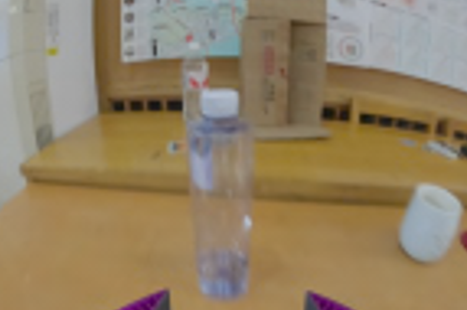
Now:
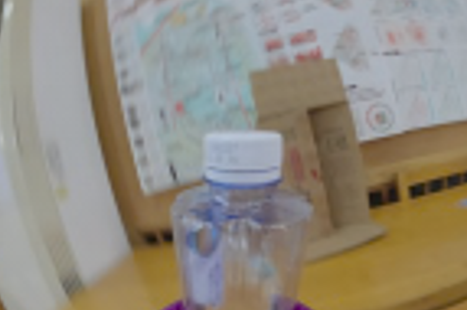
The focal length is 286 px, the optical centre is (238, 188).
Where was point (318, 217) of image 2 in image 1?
[276, 108]
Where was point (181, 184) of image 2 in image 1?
[158, 59]
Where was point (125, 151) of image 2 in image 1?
[114, 23]
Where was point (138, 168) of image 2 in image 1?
[123, 39]
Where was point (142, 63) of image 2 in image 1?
out of view
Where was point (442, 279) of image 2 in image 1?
[367, 179]
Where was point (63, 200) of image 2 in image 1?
[52, 59]
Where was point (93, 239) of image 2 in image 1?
[69, 98]
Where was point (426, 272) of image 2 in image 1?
[355, 171]
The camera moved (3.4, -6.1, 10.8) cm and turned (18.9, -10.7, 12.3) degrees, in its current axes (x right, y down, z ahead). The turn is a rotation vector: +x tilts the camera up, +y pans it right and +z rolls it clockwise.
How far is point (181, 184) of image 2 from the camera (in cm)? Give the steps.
In image 1: (158, 59)
Lens distortion: too large to triangulate
Depth ≈ 90.1 cm
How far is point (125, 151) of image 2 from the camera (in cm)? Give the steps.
In image 1: (114, 23)
Lens distortion: too large to triangulate
Depth ≈ 92.2 cm
